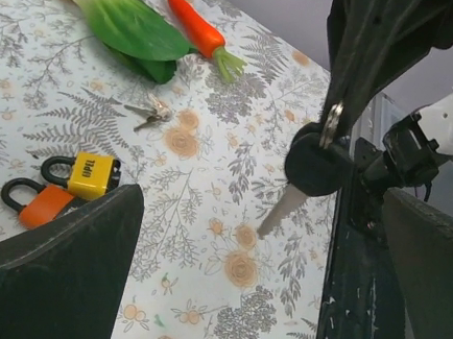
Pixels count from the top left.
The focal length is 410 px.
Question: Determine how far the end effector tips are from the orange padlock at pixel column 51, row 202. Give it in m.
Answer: 0.285

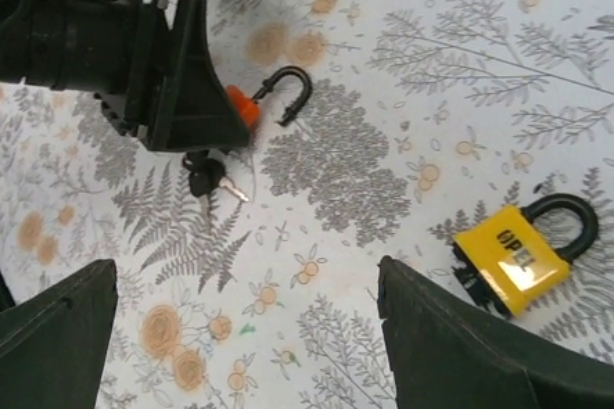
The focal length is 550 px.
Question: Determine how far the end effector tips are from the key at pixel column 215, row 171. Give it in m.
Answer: 0.272

